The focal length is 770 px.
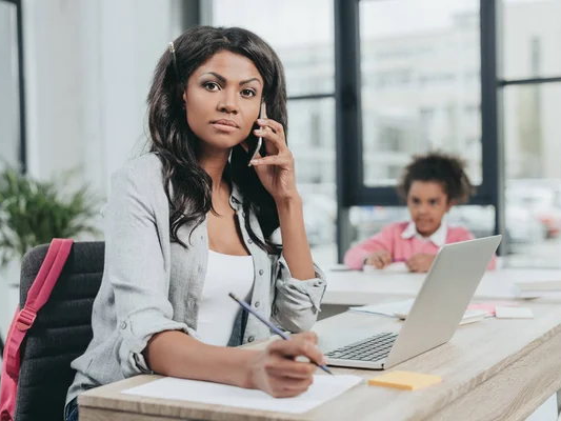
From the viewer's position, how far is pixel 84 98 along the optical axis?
4820mm

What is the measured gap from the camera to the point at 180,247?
4.78ft

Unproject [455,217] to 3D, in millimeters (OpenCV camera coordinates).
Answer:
(990, 39, 4385)

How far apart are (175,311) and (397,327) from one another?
0.48 meters

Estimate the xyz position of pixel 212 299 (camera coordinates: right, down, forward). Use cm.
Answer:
(-13, 17, 151)

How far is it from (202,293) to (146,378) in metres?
0.31

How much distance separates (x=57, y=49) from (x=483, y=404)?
13.4 ft

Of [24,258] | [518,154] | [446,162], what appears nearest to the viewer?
[24,258]

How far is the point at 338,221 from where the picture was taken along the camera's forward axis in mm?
4642

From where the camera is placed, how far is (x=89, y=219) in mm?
4648

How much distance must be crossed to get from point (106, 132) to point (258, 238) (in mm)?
3388

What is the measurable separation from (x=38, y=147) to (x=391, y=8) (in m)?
2.28

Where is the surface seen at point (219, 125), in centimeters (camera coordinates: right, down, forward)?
(-12, -16, 147)

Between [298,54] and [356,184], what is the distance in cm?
91

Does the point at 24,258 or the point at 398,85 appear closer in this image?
the point at 24,258

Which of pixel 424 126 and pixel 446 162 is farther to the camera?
pixel 424 126

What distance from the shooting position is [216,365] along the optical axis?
3.70 feet

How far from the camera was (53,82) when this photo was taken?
4743 mm

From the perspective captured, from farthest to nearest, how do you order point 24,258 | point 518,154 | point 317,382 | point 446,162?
point 518,154
point 446,162
point 24,258
point 317,382

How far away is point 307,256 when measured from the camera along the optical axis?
161 cm

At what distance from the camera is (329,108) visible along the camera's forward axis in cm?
475

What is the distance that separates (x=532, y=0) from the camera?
425 cm

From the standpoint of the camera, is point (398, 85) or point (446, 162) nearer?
point (446, 162)
